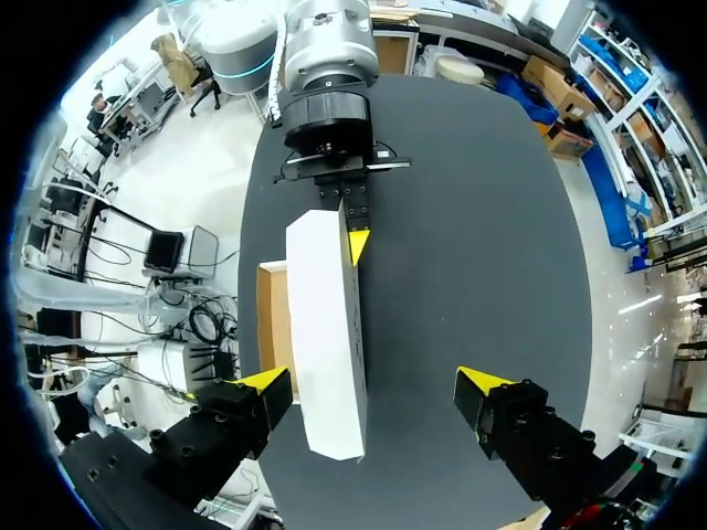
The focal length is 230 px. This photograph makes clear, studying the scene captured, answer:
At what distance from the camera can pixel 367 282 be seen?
13.50 inches

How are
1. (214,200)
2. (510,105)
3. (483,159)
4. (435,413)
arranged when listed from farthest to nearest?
(214,200) → (510,105) → (483,159) → (435,413)

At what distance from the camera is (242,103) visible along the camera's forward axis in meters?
1.30

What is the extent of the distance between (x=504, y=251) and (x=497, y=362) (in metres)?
0.19

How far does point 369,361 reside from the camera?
12.79 inches

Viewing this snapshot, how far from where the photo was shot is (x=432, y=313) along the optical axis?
0.34 meters

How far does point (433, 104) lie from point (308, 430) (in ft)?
2.04

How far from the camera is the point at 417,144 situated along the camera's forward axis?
0.39 metres

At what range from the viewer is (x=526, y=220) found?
0.37m

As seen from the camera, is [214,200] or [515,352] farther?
[214,200]

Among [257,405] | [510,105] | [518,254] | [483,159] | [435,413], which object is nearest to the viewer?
[257,405]

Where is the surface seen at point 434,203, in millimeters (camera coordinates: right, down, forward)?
(109, -132, 366)

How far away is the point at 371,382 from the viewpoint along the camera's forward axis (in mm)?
320

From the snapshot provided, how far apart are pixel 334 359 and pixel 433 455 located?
305 millimetres

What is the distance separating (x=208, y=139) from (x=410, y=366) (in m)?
2.05

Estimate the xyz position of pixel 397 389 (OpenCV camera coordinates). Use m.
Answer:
(0.040, 0.159, 0.319)

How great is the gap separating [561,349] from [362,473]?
43.4 centimetres

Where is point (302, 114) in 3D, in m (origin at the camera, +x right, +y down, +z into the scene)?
(-0.046, -0.114, 0.123)

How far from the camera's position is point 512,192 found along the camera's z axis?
376 mm

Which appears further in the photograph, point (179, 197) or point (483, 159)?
point (179, 197)

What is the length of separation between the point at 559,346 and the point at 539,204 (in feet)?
0.96

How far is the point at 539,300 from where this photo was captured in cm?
34.3

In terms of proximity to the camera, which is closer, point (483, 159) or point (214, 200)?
point (483, 159)
